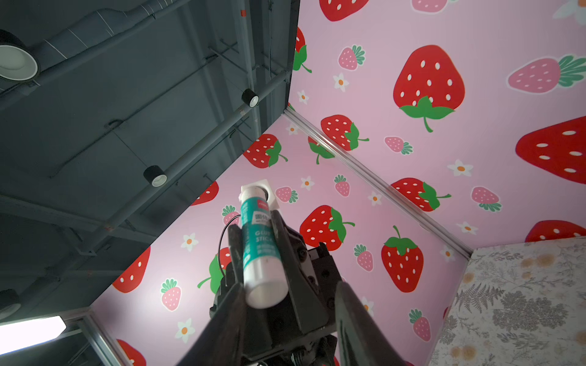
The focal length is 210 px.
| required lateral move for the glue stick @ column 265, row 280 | left |
